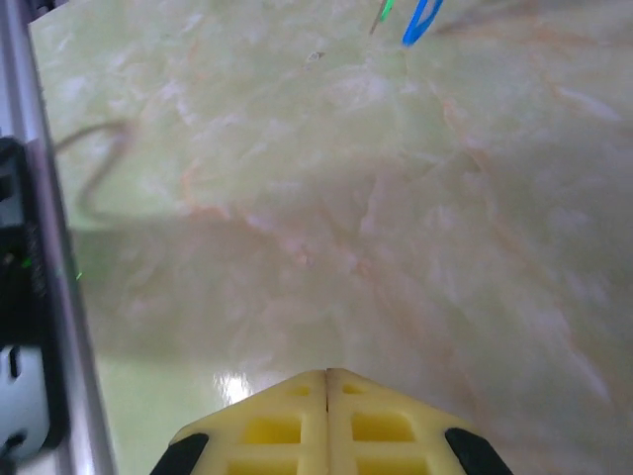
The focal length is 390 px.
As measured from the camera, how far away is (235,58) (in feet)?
0.794

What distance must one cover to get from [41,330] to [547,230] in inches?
9.62

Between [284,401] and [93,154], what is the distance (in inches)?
8.94

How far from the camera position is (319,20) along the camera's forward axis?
0.239 m

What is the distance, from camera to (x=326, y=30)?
0.768ft

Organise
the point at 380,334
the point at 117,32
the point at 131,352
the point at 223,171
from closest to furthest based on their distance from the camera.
the point at 380,334 < the point at 131,352 < the point at 223,171 < the point at 117,32

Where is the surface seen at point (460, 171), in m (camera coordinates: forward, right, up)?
(0.182, 0.067, 0.032)

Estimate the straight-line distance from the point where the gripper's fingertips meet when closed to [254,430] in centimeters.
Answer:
2.5

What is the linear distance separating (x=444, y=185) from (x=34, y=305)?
0.708ft

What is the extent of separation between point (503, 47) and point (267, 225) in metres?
0.156

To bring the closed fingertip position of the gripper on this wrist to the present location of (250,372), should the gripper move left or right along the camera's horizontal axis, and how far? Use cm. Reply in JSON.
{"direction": "left", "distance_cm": 3.2}

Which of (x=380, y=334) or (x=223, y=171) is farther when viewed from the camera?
(x=223, y=171)

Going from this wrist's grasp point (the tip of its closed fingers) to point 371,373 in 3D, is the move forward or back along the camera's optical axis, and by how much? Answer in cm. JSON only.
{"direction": "forward", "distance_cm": 6.6}

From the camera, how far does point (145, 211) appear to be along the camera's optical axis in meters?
0.214

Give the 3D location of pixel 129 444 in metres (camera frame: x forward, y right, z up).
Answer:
(0.169, -0.084, -0.091)

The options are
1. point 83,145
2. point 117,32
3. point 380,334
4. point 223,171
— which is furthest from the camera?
point 117,32

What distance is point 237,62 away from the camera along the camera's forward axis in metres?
0.240

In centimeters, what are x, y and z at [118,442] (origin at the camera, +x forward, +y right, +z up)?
(17.0, -9.0, -9.1)

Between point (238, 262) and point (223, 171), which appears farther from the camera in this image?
point (223, 171)

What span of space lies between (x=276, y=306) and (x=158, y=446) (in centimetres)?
7.9

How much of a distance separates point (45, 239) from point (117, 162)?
0.060m

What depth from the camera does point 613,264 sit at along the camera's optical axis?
15.4 centimetres

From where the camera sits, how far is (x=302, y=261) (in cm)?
18.3

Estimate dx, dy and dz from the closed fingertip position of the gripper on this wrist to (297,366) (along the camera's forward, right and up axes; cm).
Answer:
(7.3, -1.1, -1.9)

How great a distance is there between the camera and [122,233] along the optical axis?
212 millimetres

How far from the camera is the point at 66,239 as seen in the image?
219mm

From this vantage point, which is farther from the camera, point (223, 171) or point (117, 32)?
point (117, 32)
